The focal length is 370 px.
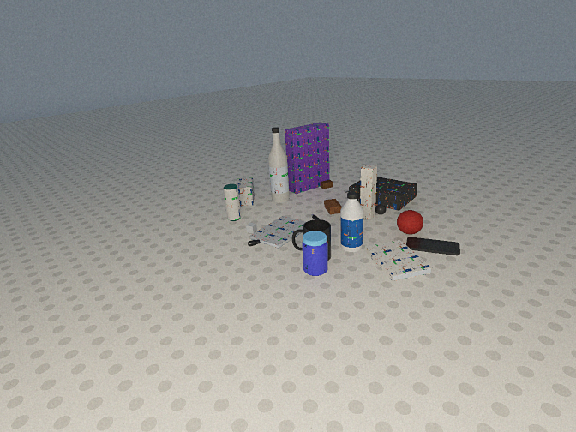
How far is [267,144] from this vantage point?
8.110 feet

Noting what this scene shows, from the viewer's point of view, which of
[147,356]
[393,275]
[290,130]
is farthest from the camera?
[290,130]

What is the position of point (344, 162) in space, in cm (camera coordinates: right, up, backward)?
(30.2, 28.8, -200.2)

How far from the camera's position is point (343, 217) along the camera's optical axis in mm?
1121

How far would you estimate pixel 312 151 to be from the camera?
5.242 ft

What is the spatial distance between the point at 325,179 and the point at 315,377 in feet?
3.554

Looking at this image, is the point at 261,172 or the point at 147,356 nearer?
the point at 147,356

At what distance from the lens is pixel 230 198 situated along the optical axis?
1364mm

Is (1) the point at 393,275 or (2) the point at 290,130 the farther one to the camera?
(2) the point at 290,130

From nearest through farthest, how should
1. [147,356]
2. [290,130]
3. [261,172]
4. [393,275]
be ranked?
1. [147,356]
2. [393,275]
3. [290,130]
4. [261,172]

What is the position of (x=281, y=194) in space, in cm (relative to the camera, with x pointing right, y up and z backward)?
(-2.6, 9.1, -153.2)

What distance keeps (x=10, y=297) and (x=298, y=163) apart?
3.574ft

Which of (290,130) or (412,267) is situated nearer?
(412,267)

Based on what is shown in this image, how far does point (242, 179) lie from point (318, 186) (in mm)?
346

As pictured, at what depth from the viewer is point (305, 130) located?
154.3 cm

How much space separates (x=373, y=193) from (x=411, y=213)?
0.164 metres

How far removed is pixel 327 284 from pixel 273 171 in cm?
62.8

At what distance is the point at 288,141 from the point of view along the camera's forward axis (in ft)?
5.100

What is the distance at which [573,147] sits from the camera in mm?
1989

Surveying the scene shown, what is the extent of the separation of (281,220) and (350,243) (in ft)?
1.026

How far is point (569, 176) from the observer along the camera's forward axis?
63.94 inches

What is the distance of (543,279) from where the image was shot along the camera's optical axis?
0.974m

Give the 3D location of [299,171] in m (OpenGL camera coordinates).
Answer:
(0.050, 0.190, -1.593)
